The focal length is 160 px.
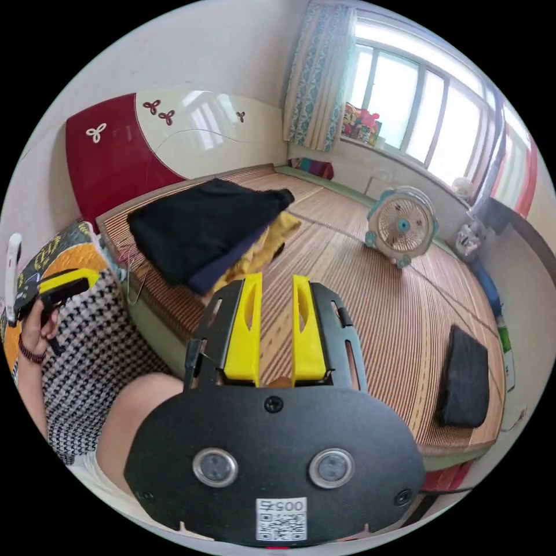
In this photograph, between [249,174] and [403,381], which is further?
[249,174]

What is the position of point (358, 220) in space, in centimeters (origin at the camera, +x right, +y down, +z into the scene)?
(47.8, -36.7, 87.6)

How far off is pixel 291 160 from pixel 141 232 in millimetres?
1804

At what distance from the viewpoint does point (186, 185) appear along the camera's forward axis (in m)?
0.740

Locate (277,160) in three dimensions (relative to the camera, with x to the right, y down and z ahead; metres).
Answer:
(-0.027, -1.220, 1.387)

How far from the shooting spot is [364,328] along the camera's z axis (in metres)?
0.401

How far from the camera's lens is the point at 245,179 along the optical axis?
3.576ft

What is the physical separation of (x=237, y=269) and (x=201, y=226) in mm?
128

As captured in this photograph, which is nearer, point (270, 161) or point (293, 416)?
point (293, 416)

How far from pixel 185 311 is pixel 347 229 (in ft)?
2.570

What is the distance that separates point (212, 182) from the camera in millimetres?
432

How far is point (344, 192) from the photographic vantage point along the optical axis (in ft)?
4.123

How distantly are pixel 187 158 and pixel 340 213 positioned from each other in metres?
0.954

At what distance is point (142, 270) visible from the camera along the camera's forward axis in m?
0.415

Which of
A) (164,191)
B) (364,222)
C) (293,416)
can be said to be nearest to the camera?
(293,416)

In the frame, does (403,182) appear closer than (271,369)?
No

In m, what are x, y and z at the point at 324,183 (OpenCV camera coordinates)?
(0.412, -0.909, 1.323)

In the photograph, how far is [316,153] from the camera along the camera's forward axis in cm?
134.9

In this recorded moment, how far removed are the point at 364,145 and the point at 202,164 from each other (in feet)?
4.711

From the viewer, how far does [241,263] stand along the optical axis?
0.319 metres

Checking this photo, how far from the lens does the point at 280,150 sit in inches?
53.31

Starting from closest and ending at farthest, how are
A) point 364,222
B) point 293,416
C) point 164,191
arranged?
point 293,416 → point 164,191 → point 364,222

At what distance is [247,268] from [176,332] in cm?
24.1
